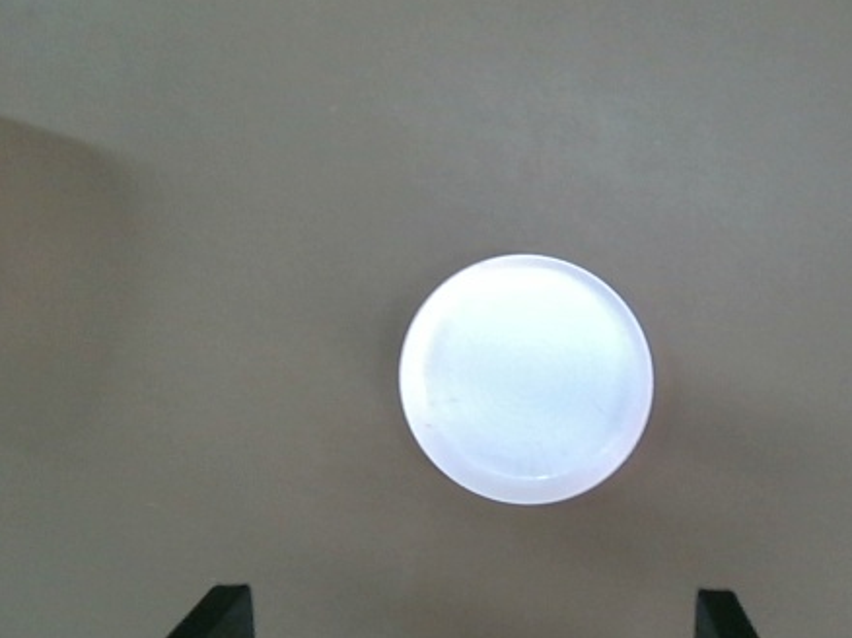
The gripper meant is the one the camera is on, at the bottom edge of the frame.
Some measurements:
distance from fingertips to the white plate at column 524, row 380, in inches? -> 15.8in from the fingertips.
